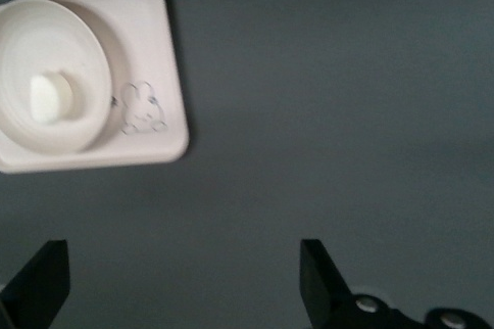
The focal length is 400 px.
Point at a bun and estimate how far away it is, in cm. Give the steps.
Pixel: (49, 97)
Edge pixels: (51, 74), (51, 124)
Apparent size = 124 - 74 = 50 px
Real size: about 6.2 cm
Distance = focal length * real size / apparent size = 400 * 6.2 / 50 = 49.6 cm
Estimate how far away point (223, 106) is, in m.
0.458
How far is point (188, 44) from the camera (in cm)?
45.2
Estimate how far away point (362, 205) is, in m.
0.444
